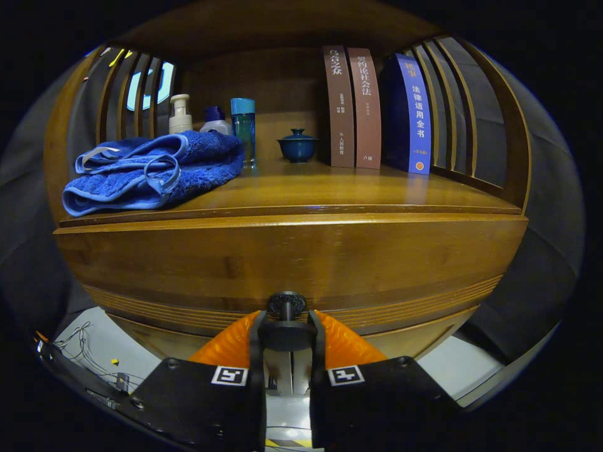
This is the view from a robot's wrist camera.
[request] For this image, determine the depth of the round drawer knob at (286,306).
[reply] about 123mm
[request] For this image, determine the depth of pixel (126,289).
[reply] about 121mm
[request] For this image, determine the depth of the lidded cup at (298,145).
[reply] about 309mm
[request] For this image, determine the depth of the blue towel at (153,168).
[reply] about 115mm
[request] For this image, determine the depth of pixel (458,235).
[reply] about 115mm
